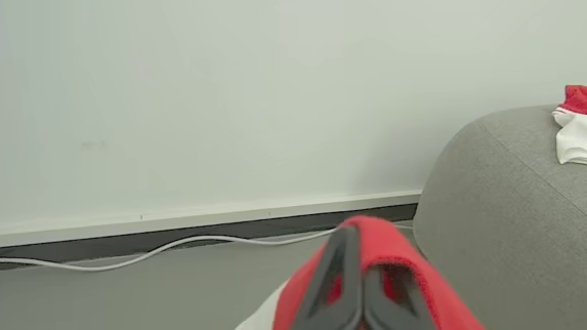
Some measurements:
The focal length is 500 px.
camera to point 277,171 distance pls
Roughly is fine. ~76 centimetres
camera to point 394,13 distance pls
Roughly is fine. ~67 centimetres
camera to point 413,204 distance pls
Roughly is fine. ~87 centimetres
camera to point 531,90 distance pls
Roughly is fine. ~82 centimetres
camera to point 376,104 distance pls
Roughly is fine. ~74 centimetres
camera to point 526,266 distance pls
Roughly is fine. ~50 centimetres
